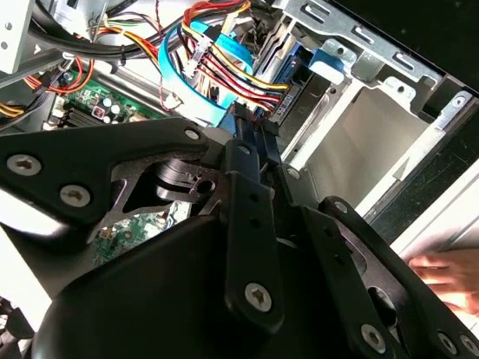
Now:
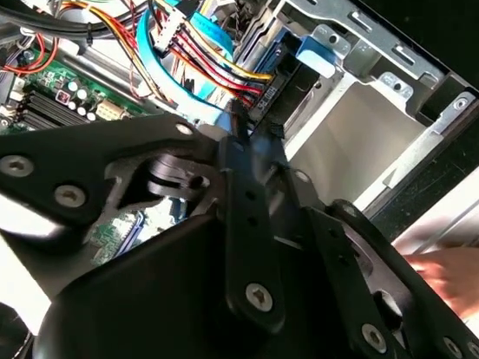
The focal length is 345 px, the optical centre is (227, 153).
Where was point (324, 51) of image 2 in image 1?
[334, 61]
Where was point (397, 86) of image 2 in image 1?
[401, 88]
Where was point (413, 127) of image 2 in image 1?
[419, 125]
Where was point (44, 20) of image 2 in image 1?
[83, 45]
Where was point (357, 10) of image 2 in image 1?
[360, 26]
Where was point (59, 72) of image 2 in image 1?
[95, 90]
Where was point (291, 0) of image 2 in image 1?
[301, 20]
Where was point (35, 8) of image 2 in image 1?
[75, 34]
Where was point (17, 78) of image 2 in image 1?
[58, 97]
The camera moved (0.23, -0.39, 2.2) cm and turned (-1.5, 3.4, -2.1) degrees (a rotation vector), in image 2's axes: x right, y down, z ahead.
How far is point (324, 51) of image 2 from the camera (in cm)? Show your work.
Same point in image 1: (334, 61)
Lens distortion: small
Corrected for the turn = (334, 61) rotated by (1.5, -3.4, 2.1) degrees = (316, 56)
Disparity in x = 316 − 324 = -8 px, too small to triangulate
Depth ≈ 13.9 cm
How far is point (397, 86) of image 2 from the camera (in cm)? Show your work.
Same point in image 1: (401, 88)
Lens distortion: small
Corrected for the turn = (401, 88) rotated by (1.5, -3.4, 2.1) degrees = (379, 86)
Disparity in x = 379 − 397 = -18 px
Pixels from centre = 379 − 227 = 152 px
Depth = (focal length × move right − pixels from centre × move ahead) ÷ disparity = (345 × 0.23 − 152 × 2.2) ÷ (-18) = (79.35 − 334.4) ÷ (-18) = -255.05 ÷ (-18) = 14.2 cm
